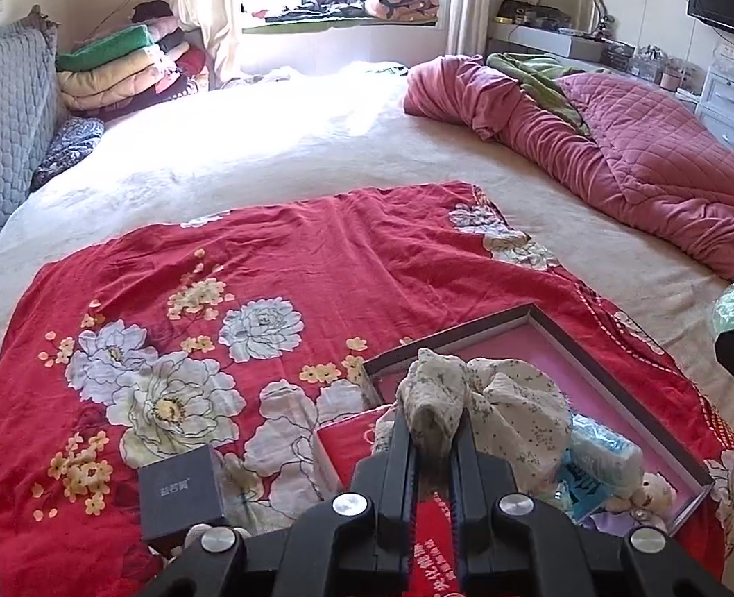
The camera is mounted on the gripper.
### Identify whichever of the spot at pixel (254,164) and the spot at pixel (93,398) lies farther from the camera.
spot at pixel (254,164)

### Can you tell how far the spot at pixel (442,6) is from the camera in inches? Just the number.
101.2

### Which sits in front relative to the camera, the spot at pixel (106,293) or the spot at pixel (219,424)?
spot at pixel (219,424)

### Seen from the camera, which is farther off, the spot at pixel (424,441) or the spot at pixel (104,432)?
spot at pixel (104,432)

